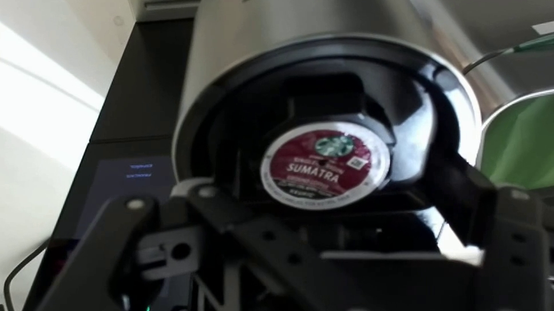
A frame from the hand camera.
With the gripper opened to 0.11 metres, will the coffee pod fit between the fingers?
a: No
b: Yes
b: Yes
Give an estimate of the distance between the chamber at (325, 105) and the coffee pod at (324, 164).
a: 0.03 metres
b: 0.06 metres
a: 0.03 metres
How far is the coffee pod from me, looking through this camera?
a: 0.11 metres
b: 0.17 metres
b: 0.17 metres
